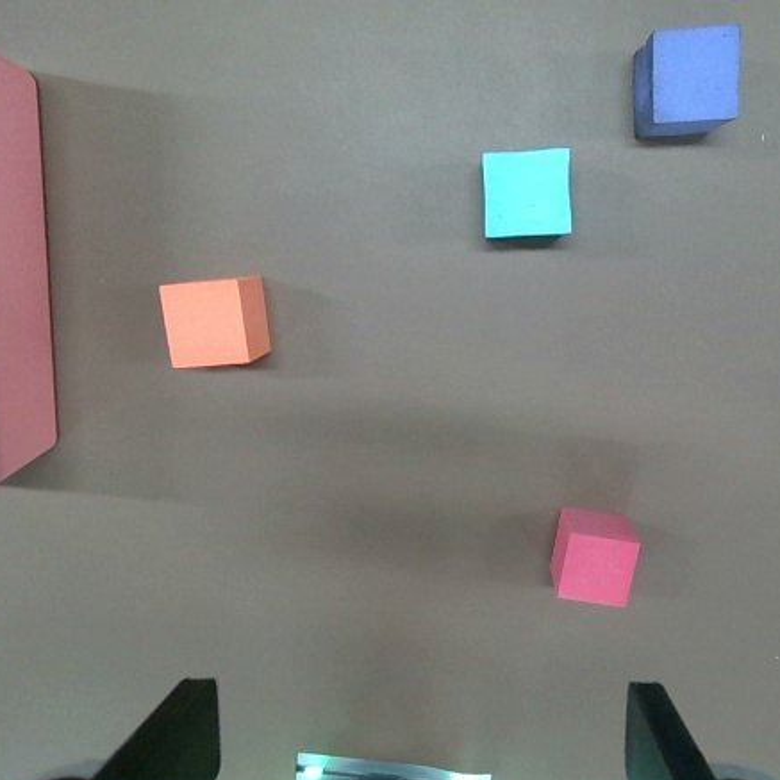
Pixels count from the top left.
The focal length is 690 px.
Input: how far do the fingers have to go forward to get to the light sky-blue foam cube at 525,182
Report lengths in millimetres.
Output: 343 millimetres
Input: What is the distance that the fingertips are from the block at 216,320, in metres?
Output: 0.417 metres
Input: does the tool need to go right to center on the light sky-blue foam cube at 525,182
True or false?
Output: True
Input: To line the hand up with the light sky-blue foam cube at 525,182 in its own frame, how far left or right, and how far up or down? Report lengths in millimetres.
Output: Right by 49 millimetres, up by 212 millimetres
